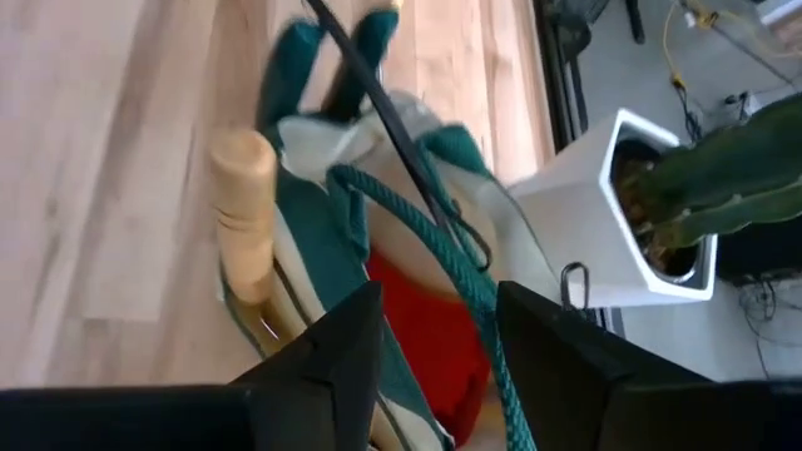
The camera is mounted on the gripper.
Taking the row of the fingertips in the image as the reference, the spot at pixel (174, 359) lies below it.
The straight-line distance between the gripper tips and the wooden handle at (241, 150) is 6.5 cm.
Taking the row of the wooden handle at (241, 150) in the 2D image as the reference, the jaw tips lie below it.
